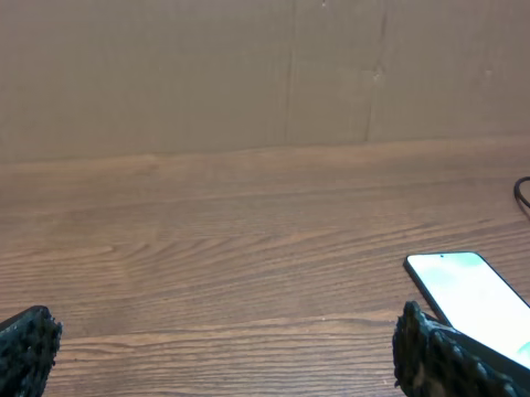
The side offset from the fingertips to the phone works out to 21 cm to the right.
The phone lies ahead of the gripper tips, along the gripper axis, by 16 cm.
